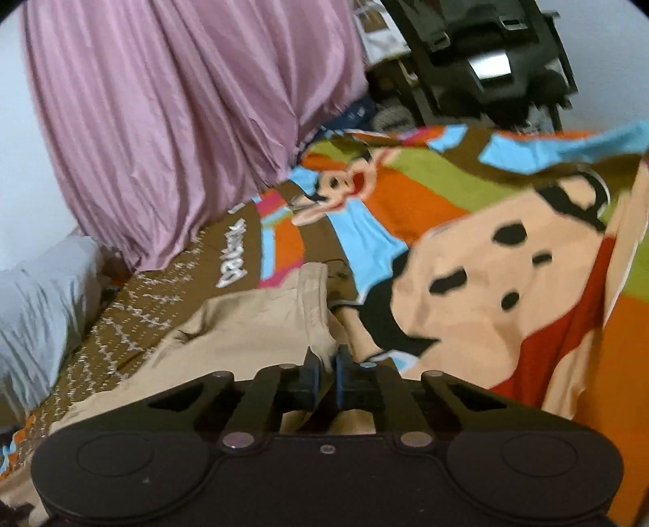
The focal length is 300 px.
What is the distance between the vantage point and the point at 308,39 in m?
1.111

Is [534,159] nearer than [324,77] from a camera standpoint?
Yes

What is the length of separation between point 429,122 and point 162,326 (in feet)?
3.659

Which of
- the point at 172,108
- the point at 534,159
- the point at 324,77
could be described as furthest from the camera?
the point at 324,77

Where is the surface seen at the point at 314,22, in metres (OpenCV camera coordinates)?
(-0.063, -1.270, 1.093)

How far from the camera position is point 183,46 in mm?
910

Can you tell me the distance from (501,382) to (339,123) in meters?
1.300

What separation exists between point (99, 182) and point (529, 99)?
1.633 m

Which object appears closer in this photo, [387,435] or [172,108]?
[387,435]

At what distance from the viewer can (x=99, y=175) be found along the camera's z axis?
1.007m

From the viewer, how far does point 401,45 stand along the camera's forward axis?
125.5 cm

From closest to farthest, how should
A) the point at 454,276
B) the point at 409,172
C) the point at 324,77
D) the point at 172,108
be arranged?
the point at 454,276
the point at 409,172
the point at 172,108
the point at 324,77

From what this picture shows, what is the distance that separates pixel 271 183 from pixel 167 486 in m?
1.352

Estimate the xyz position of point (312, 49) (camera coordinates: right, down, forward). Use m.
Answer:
(-0.071, -1.105, 1.141)

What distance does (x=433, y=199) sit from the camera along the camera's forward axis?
37.8 centimetres

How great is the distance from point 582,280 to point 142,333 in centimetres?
72.1

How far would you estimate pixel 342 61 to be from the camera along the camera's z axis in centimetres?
118.9

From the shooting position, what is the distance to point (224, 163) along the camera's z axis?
3.909ft

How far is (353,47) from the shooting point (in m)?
1.140

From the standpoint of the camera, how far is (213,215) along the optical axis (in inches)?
45.14

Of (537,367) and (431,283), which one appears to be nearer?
(537,367)

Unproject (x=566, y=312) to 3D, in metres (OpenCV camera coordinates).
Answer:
(0.119, 0.016, 0.117)

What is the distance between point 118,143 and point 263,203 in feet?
2.287
